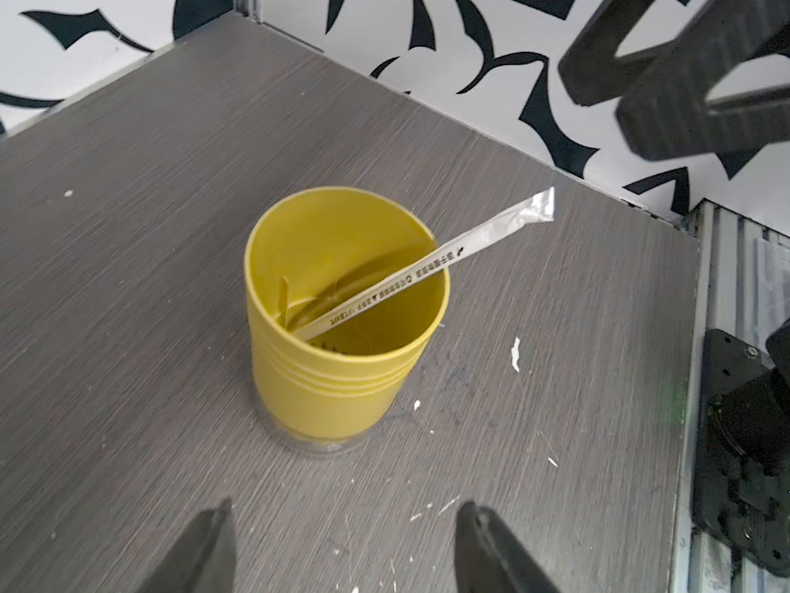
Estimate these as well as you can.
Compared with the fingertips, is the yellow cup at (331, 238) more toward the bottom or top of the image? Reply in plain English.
The yellow cup at (331, 238) is nearer the top of the image than the fingertips.

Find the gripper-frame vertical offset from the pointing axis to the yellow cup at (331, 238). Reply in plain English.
The gripper should go 3 cm down.

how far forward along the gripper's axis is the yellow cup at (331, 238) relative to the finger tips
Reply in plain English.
Roughly 23 cm.

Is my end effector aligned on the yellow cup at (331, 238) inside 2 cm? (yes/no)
no

